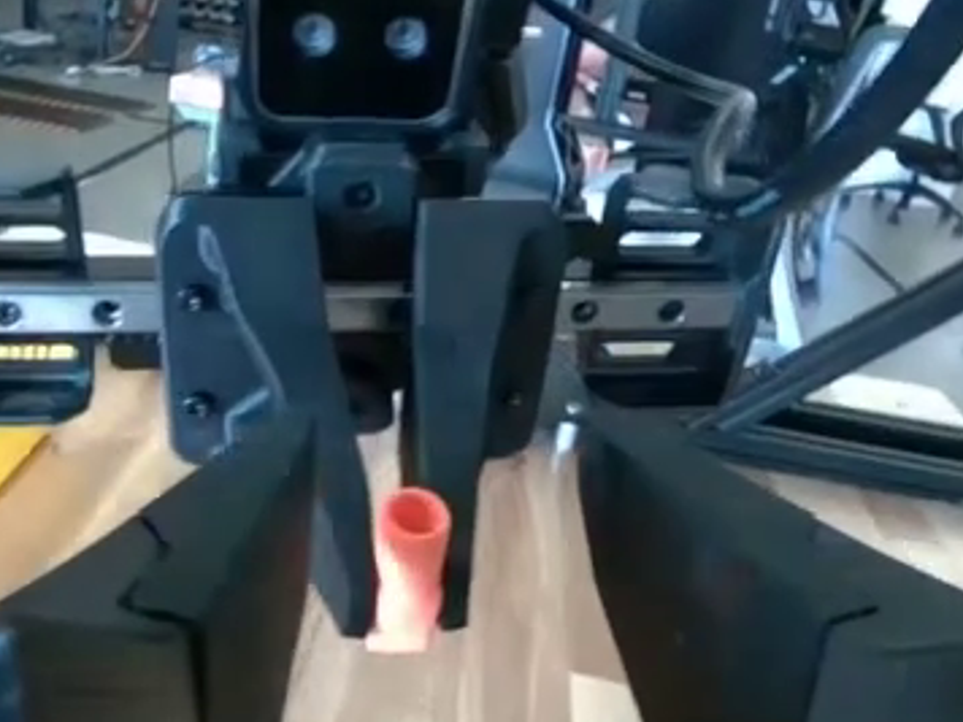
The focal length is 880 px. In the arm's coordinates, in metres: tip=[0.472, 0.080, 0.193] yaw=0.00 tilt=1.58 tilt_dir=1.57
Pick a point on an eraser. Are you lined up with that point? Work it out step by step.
Eraser: pixel (409, 563)
Where the gripper would land if lowered vertically: below the image
Error right in the image ~ -0.004 m
Error up in the image ~ 0.006 m
Image right, in the arm's axes = (cos(yaw), sin(yaw)) = (cos(0.00), sin(0.00)) = (1.000, 0.000)
Image up, in the arm's axes = (-sin(yaw), cos(yaw)) = (0.000, 1.000)
Move = error right * image right + error up * image up = -0.004 * (1.000, 0.000) + 0.006 * (0.000, 1.000) = (-0.004, 0.006) m
Target = tip + move = (0.472, 0.080) + (-0.004, 0.006) = (0.468, 0.086) m
Length of the move = sqrt((-0.004)**2 + 0.006**2) = 0.007 m
Lined up (within 0.02 m)? 0.007 < 0.02, so yes
